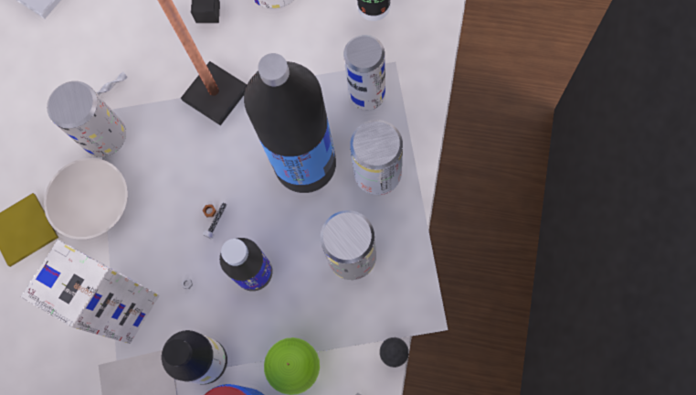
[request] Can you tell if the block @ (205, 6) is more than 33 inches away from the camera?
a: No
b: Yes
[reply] b
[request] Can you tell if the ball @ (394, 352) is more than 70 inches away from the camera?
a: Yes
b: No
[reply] b
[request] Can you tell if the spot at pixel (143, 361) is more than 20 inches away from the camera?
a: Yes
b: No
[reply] a
